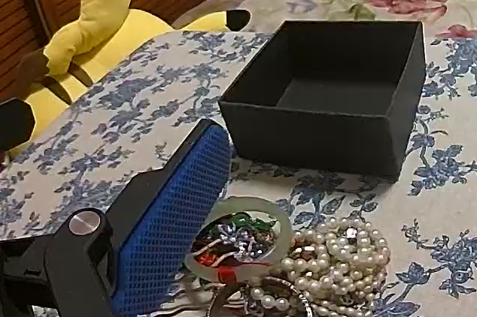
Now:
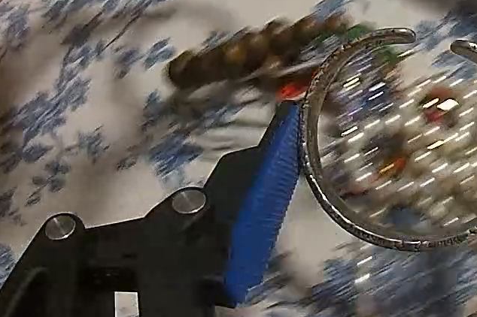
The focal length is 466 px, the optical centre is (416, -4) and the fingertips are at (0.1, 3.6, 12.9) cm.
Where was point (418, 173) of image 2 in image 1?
[301, 291]
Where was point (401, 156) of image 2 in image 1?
[288, 284]
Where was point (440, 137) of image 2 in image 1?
[308, 266]
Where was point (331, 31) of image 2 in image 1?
[222, 221]
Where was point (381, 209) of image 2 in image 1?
out of view
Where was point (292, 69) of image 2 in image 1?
[202, 250]
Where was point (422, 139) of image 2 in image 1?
[298, 271]
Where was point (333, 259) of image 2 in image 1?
out of view
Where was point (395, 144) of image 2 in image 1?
[282, 278]
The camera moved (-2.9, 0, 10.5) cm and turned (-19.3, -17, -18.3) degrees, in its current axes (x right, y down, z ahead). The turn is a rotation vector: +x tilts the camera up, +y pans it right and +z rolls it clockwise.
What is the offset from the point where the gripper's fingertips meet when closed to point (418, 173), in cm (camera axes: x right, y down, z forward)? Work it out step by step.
Match in image 1: (301, 291)
Lens distortion: too large to triangulate
Depth by eye ≈ 12.4 cm
Right of the camera ≈ 0.1 cm
Down from the camera ≈ 5.0 cm
From the fingertips = (right, down, depth) - fingertips = (0.1, 5.0, 12.4) - (0.1, 3.6, 12.9) = (0.0, 1.4, -0.5) cm
If I closed now, would that point be between the fingertips? maybe
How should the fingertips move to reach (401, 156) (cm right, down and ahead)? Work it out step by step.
Match in image 1: (288, 284)
Lens distortion: too large to triangulate
Depth by eye ≈ 12.7 cm
Right of the camera ≈ -0.4 cm
Down from the camera ≈ 4.6 cm
From the fingertips = (right, down, depth) - fingertips = (-0.4, 4.6, 12.7) - (0.1, 3.6, 12.9) = (-0.5, 1.0, -0.2) cm
If I closed now, would that point be between the fingertips? yes
